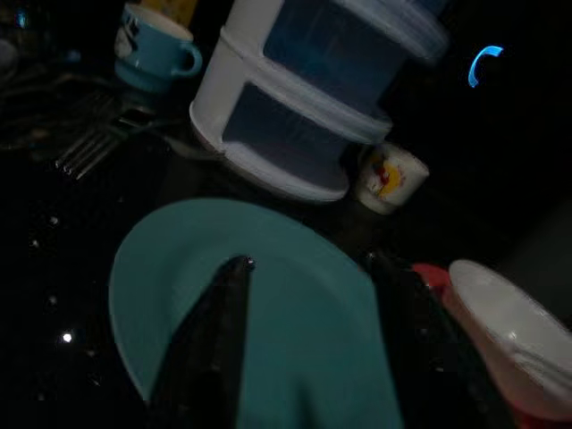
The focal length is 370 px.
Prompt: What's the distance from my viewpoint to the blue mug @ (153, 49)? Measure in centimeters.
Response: The depth is 41.0 cm.

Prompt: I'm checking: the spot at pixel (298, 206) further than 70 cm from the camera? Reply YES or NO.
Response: NO

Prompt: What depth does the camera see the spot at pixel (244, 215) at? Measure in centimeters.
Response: 31.0 cm or so.

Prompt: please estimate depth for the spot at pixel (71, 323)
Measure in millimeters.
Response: About 178 mm from the camera.

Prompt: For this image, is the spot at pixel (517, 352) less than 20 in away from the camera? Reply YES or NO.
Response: YES

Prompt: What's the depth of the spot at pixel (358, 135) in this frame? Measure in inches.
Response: Around 15.5 in.

